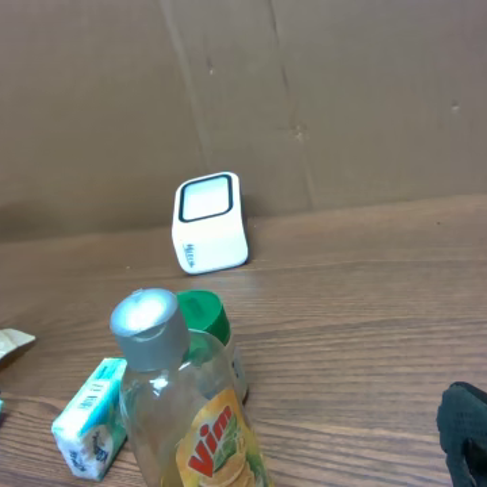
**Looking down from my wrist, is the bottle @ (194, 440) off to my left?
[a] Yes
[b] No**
a

